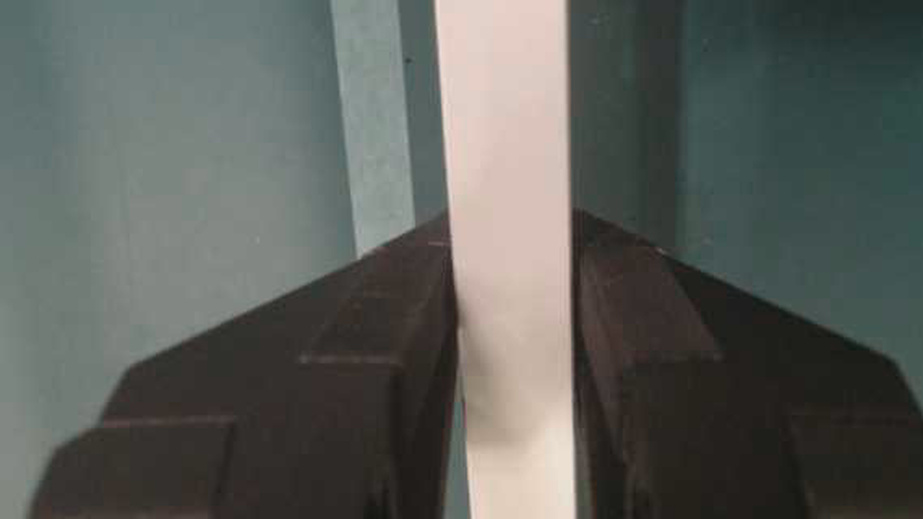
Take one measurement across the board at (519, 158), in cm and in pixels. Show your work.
Physical size ≈ 1.5 cm
Edge pixels: (444, 160), (569, 158)
Apparent size = √((569 - 444)² + (160 - 158)²) = 125 px
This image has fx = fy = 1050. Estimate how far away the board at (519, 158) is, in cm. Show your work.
Depth = focal length × physical size / apparent size = 1050 × 1.5 / 125 = 12.6 cm
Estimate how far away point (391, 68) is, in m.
0.196
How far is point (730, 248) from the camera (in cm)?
20.8
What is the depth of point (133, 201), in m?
0.208
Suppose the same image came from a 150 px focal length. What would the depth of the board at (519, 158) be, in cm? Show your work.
Depth = focal length × physical size / apparent size = 150 × 1.5 / 125 = 1.8 cm
